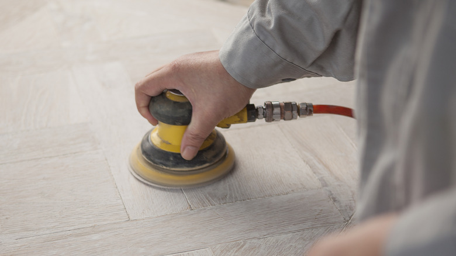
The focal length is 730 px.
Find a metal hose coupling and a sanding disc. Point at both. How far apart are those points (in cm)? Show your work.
Metal hose coupling: at (283, 110), depth ≈ 101.3 cm
Sanding disc: at (180, 176), depth ≈ 102.5 cm
Offset in the image plane ≈ 17.1 cm
Depth offset = 102.5 − 101.3 = 1.2 cm
Total distance = √(offset in the image plane² + depth offset²) = √(17.1² + 1.2²) = 17.1 cm
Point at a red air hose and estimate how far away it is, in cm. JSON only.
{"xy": [332, 110], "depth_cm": 109.5}
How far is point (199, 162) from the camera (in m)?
1.029
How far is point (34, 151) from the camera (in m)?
1.094
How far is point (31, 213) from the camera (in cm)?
97.1
